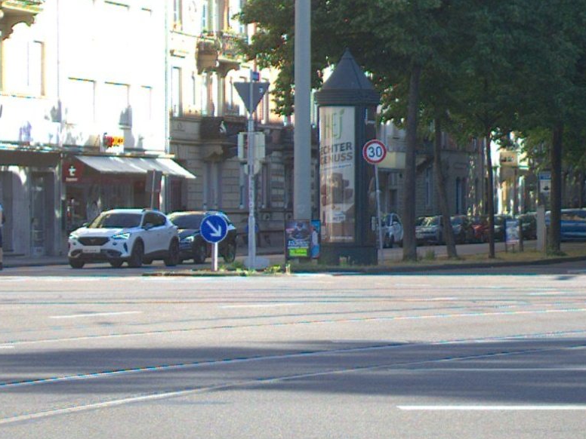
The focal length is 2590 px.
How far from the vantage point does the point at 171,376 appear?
1952 centimetres

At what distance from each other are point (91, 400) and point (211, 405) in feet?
2.85

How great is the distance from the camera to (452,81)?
74276mm

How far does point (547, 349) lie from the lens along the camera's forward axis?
22721 millimetres

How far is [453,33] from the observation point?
225 feet

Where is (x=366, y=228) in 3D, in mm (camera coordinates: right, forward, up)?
(1860, 65064, -245)

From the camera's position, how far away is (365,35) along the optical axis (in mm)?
71131

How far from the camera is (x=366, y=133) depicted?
214 ft

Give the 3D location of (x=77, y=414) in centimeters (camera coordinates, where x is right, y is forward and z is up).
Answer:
(-136, 1631, -122)

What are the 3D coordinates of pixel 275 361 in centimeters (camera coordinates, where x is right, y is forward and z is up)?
(-14, 2128, -116)

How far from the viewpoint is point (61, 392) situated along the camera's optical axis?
18106 millimetres

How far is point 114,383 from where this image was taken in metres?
18.9

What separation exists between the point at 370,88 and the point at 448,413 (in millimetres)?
48543

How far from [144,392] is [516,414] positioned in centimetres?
274

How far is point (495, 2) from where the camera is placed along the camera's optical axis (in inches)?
2723
